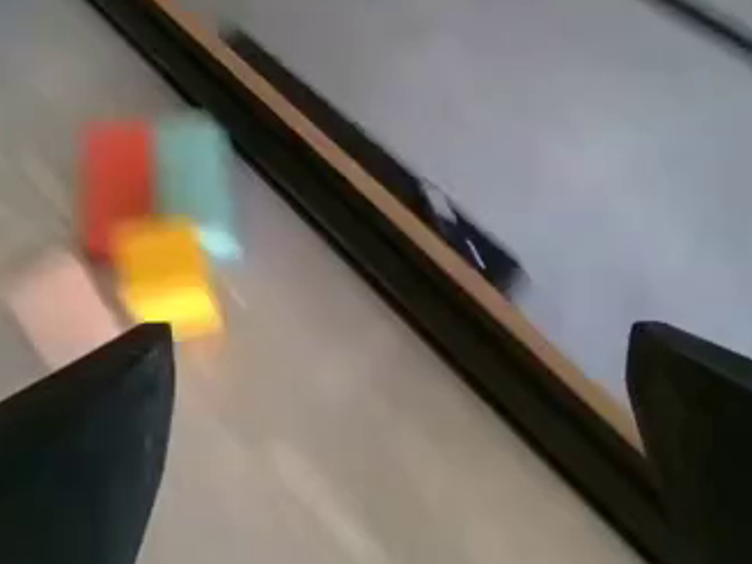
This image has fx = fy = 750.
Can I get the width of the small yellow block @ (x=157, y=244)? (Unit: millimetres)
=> 31 millimetres
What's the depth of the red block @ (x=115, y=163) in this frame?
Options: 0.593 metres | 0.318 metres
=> 0.318 metres
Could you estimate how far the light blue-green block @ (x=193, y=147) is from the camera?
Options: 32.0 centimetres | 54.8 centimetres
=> 32.0 centimetres
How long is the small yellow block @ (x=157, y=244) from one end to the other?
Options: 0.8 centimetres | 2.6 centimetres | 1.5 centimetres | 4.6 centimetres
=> 4.6 centimetres
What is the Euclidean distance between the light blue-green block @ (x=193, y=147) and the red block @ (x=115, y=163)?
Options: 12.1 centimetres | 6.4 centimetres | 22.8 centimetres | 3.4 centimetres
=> 3.4 centimetres
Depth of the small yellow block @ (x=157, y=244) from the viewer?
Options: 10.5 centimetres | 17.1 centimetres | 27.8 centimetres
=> 27.8 centimetres
